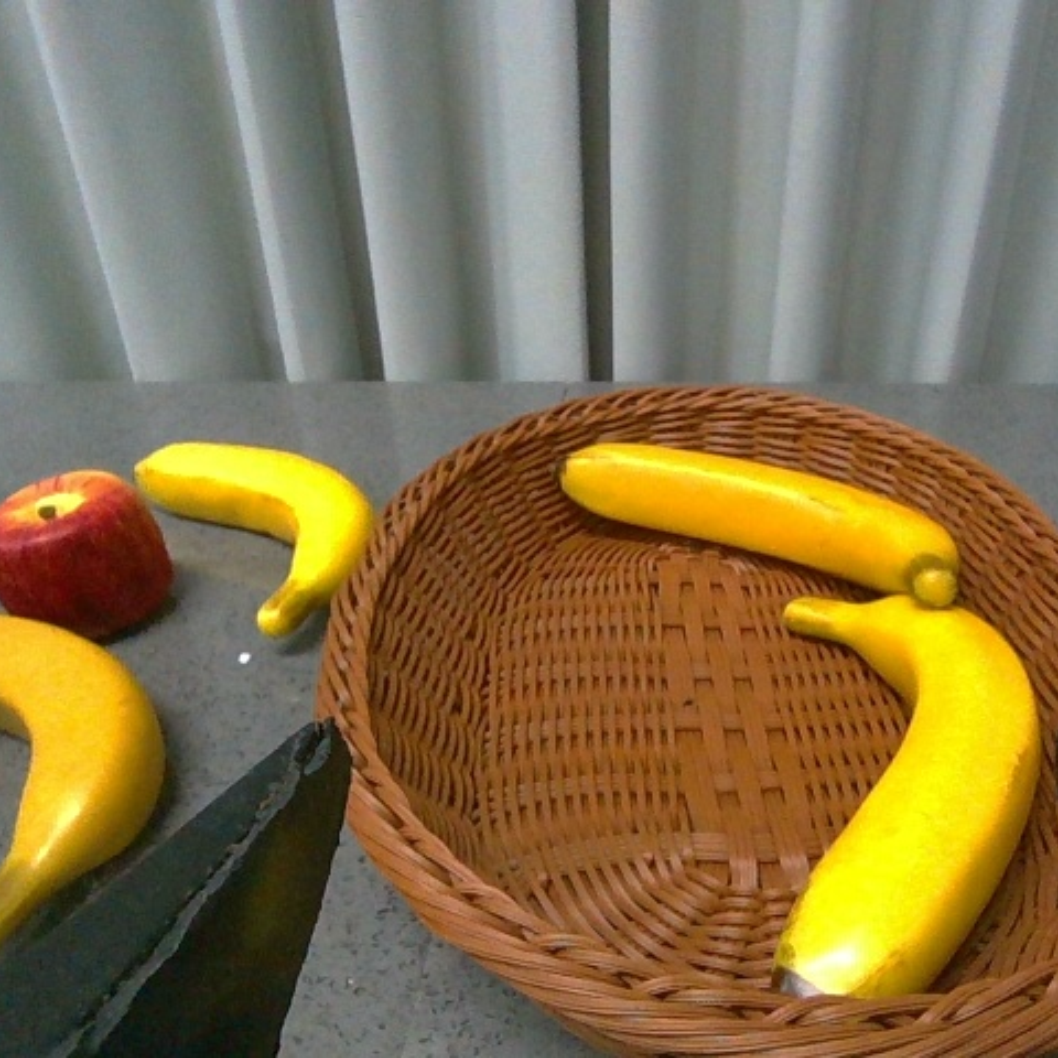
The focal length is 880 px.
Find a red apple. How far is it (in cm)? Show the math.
Position in the image: (71, 552)
Endpoints: (37, 483), (112, 633)
Apparent span = sqrt((112 - 37)^2 + (633 - 483)^2) = 168 px
True span: about 7.3 cm
Distance from the camera = focal length * true span / apparent span = 880 * 7.3 / 168 = 38.2 cm
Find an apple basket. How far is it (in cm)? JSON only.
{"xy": [611, 765], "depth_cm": 30.3}
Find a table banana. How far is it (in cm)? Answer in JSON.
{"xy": [34, 682], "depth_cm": 30.8}
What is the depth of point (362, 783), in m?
0.22
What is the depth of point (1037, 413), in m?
0.61
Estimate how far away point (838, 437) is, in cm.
41.9
